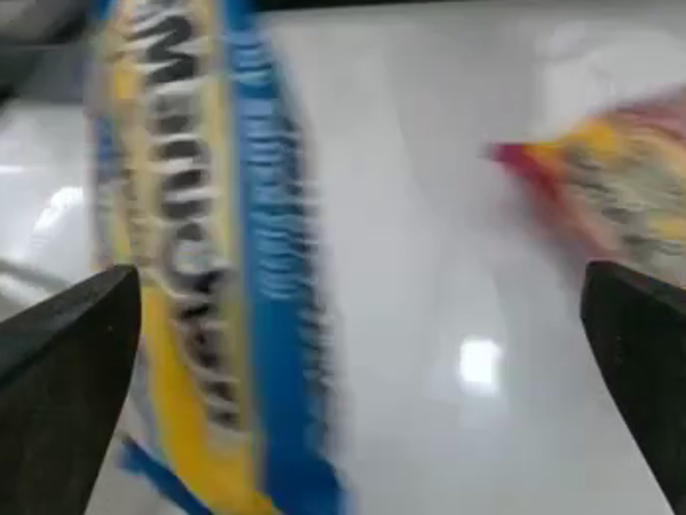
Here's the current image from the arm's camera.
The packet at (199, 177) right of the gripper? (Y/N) N.
